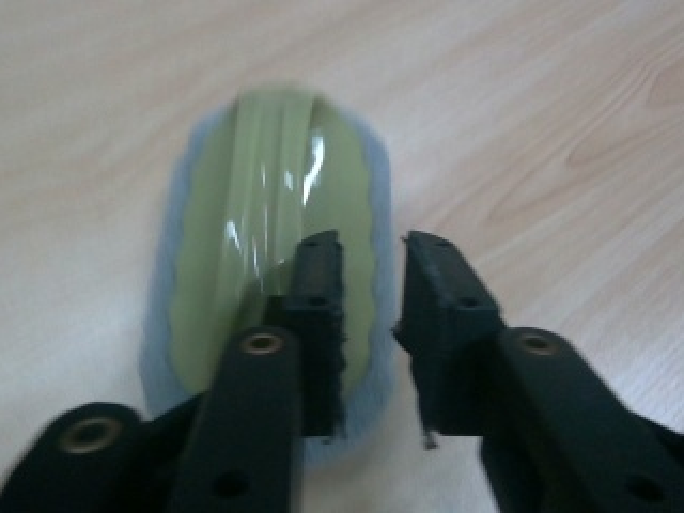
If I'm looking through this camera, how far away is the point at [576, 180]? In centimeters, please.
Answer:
approximately 20.1 cm
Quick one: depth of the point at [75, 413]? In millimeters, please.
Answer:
approximately 61 mm
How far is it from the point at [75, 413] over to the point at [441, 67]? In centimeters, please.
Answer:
approximately 21.8 cm
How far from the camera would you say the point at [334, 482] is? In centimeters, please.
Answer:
approximately 14.5 cm
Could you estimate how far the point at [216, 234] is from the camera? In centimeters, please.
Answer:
approximately 13.7 cm
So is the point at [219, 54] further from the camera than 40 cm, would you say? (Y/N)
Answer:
N
